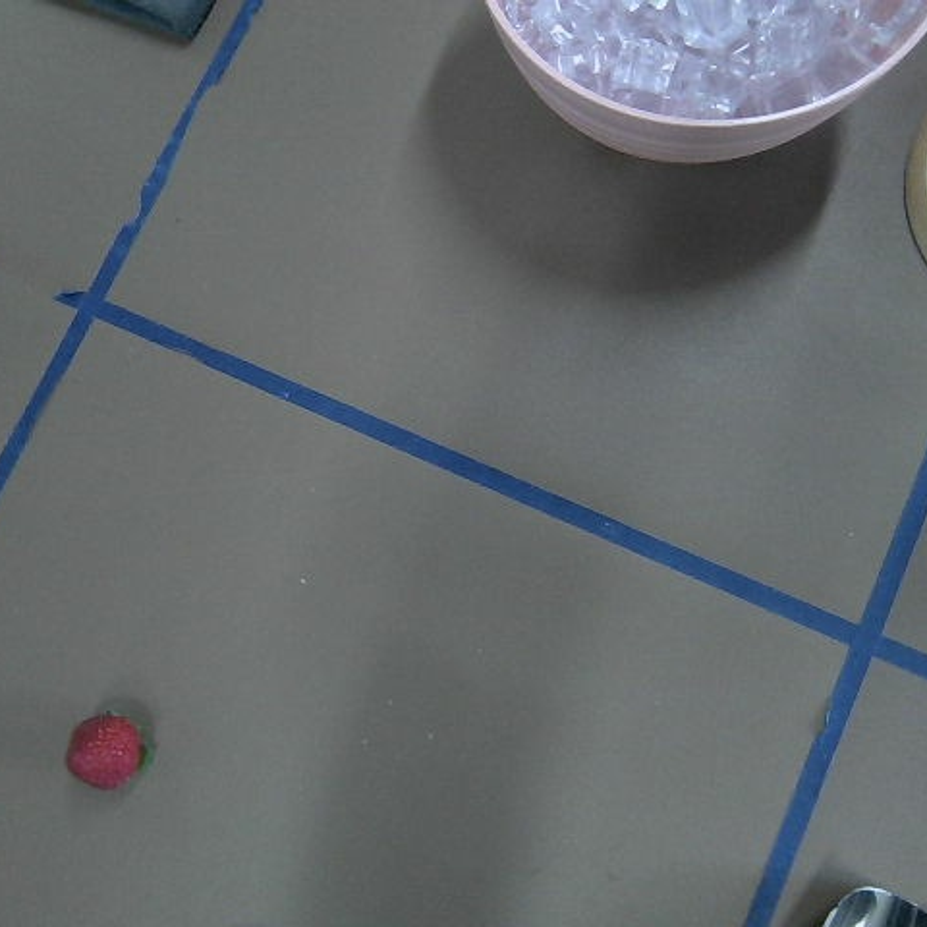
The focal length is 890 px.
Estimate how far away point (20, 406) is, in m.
0.442
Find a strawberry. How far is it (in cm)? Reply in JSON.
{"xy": [107, 752], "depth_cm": 38.4}
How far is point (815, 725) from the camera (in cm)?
38.9
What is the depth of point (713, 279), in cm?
42.7
